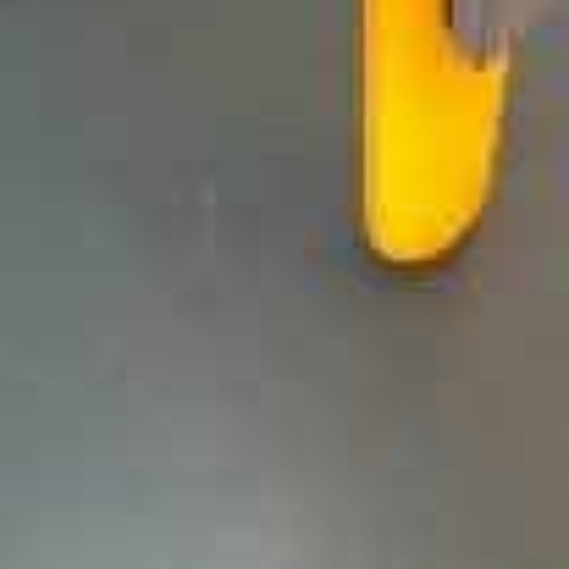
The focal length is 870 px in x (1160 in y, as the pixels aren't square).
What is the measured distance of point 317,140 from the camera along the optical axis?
0.721 feet

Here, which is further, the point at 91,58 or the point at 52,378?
the point at 91,58

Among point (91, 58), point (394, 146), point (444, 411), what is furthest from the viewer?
point (91, 58)

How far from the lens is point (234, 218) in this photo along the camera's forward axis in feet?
0.701

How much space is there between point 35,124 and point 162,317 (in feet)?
0.183

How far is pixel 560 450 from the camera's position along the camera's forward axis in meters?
0.187

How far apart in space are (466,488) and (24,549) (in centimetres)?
9.2

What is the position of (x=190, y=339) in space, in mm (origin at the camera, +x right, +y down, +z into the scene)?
(-21, 9, 204)

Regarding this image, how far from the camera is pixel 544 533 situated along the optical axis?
7.16 inches

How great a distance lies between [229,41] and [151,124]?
27 millimetres

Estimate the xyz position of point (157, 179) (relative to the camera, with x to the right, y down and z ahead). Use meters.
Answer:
(-0.031, -0.020, 0.219)

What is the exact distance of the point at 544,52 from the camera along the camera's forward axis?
225 millimetres

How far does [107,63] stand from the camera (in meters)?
0.233

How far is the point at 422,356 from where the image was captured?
0.647ft

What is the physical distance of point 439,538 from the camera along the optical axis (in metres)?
0.183

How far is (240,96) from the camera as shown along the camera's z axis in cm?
22.7

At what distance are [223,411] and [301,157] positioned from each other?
5.2 cm

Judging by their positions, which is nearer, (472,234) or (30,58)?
(472,234)

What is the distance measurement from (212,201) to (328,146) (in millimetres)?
31

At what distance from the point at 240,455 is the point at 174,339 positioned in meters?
0.026

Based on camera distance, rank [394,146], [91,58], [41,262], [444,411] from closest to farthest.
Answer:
[394,146], [444,411], [41,262], [91,58]

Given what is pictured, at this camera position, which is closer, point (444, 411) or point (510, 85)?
point (444, 411)

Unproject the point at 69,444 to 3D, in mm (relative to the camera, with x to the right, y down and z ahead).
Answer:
(-46, 25, 197)
